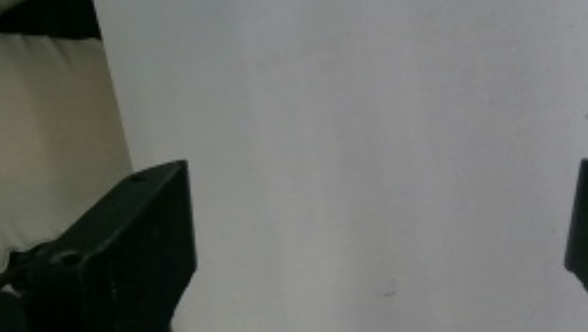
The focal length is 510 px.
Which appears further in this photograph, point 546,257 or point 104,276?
point 546,257

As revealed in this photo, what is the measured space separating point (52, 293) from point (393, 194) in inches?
6.73

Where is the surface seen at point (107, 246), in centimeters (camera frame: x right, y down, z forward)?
(-2.5, 1.1, 7.2)

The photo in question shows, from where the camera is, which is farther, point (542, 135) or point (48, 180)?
point (48, 180)

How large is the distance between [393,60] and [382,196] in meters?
0.06

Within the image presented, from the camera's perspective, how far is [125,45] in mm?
225

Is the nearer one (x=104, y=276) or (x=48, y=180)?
(x=104, y=276)

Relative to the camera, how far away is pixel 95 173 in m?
0.35

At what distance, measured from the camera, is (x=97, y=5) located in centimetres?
22.5

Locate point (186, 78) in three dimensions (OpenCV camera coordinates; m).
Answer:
(-0.046, -0.038, 0.224)

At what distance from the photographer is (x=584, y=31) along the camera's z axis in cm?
21.1

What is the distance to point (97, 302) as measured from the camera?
70 millimetres

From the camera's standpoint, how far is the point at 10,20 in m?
0.43

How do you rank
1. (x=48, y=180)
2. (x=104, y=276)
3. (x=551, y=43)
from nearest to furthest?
(x=104, y=276)
(x=551, y=43)
(x=48, y=180)

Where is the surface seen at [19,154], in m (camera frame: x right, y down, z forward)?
(-0.183, -0.008, 0.355)

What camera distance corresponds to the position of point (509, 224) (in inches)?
8.66

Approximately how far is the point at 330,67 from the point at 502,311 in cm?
13.4

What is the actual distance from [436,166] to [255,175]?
79 mm

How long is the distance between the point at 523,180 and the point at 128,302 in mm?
189

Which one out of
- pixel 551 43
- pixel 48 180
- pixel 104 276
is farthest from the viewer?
pixel 48 180

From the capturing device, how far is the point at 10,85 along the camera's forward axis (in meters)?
0.36

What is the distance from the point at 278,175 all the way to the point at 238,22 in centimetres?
6.8

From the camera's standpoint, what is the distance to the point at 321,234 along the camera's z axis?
22.6cm
